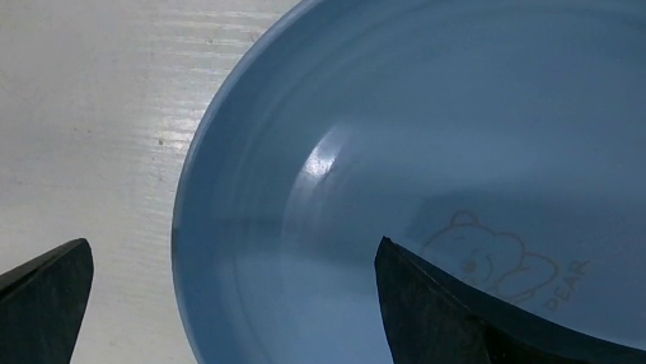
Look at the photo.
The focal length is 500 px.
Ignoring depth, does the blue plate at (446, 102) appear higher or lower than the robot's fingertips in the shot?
Higher.
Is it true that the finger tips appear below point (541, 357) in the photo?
No.
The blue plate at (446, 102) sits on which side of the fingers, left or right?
Right.
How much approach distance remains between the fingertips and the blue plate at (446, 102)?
3.2 centimetres.
